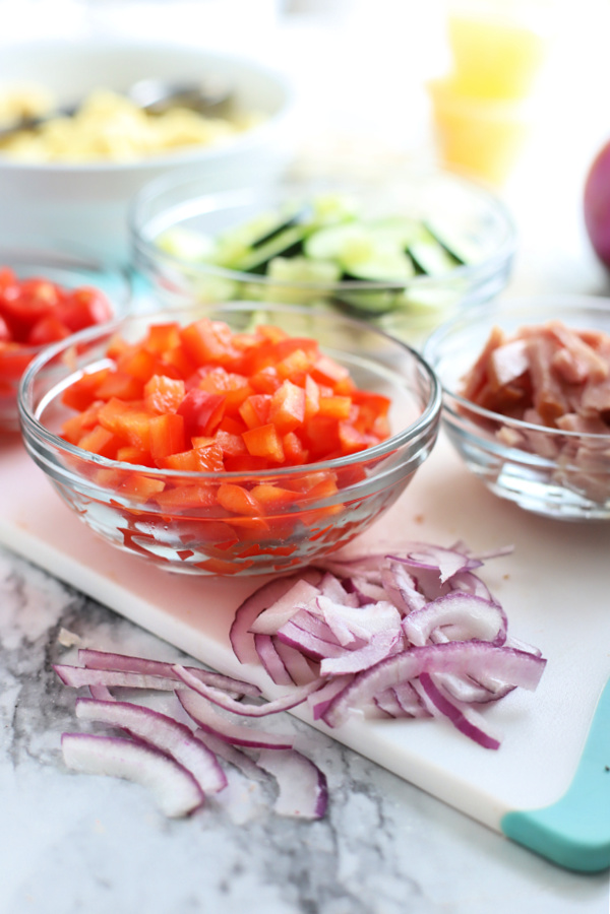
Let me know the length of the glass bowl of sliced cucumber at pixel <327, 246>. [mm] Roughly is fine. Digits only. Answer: 157
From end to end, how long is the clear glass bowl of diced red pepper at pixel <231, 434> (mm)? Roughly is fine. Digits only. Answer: 123
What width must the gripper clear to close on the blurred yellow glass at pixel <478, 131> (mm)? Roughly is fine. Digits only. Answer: 59
